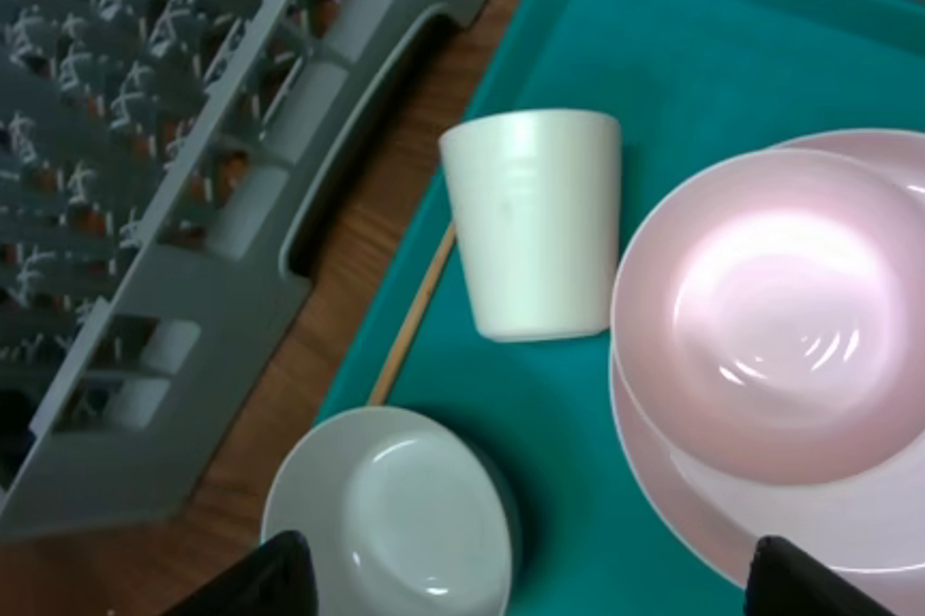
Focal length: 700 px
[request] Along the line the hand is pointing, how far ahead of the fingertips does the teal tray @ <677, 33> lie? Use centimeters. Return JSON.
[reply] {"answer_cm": 27.0}
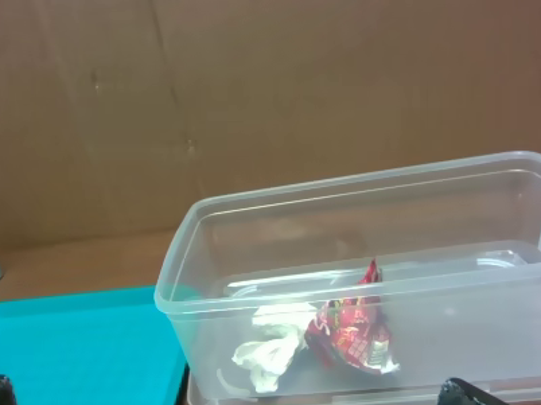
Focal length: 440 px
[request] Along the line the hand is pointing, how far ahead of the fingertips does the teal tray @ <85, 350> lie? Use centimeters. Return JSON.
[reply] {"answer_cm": 27.3}
